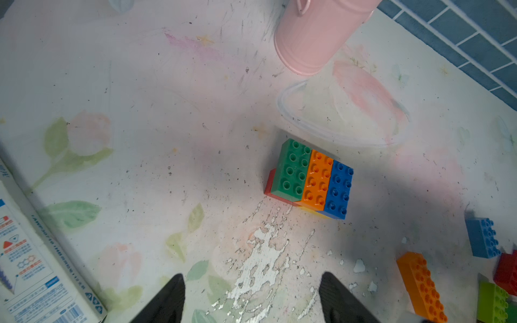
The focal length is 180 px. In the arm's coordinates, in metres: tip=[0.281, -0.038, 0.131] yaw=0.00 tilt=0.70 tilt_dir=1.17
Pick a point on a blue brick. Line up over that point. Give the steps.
Blue brick: at (338, 194)
Where the gripper would land: (218, 236)
Offset right in the image: about 0.137 m
Offset up in the image: about 0.046 m
Image right, in the arm's axes = (cos(yaw), sin(yaw)) = (cos(0.00), sin(0.00)) = (1.000, 0.000)
Image up, in the arm's axes = (-sin(yaw), cos(yaw)) = (0.000, 1.000)
Move = offset right * image right + offset up * image up = 0.137 * (1.000, 0.000) + 0.046 * (0.000, 1.000) = (0.137, 0.046) m
Target = tip + move = (0.281, -0.038) + (0.137, 0.046) = (0.418, 0.008) m
Distance to move = sqrt(0.137^2 + 0.046^2) = 0.145 m
Lined up before the move (within 0.02 m)? 0.145 >= 0.02, so no
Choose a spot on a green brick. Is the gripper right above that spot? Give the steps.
Green brick: at (288, 185)
Where the gripper would land: (218, 236)
Offset right in the image: about 0.069 m
Offset up in the image: about 0.054 m
Image right, in the arm's axes = (cos(yaw), sin(yaw)) = (cos(0.00), sin(0.00)) = (1.000, 0.000)
Image up, in the arm's axes = (-sin(yaw), cos(yaw)) = (0.000, 1.000)
Move = offset right * image right + offset up * image up = 0.069 * (1.000, 0.000) + 0.054 * (0.000, 1.000) = (0.069, 0.054) m
Target = tip + move = (0.281, -0.038) + (0.069, 0.054) = (0.350, 0.016) m
Distance to move = sqrt(0.069^2 + 0.054^2) = 0.088 m
Lined up (within 0.02 m)? 0.088 >= 0.02, so no
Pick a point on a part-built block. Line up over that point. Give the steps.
Part-built block: at (320, 163)
Where the gripper would land: (218, 236)
Offset right in the image: about 0.117 m
Offset up in the image: about 0.082 m
Image right, in the arm's axes = (cos(yaw), sin(yaw)) = (cos(0.00), sin(0.00)) = (1.000, 0.000)
Image up, in the arm's axes = (-sin(yaw), cos(yaw)) = (0.000, 1.000)
Move = offset right * image right + offset up * image up = 0.117 * (1.000, 0.000) + 0.082 * (0.000, 1.000) = (0.117, 0.082) m
Target = tip + move = (0.281, -0.038) + (0.117, 0.082) = (0.398, 0.044) m
Distance to move = sqrt(0.117^2 + 0.082^2) = 0.143 m
Lined up before the move (within 0.02 m)? 0.143 >= 0.02, so no
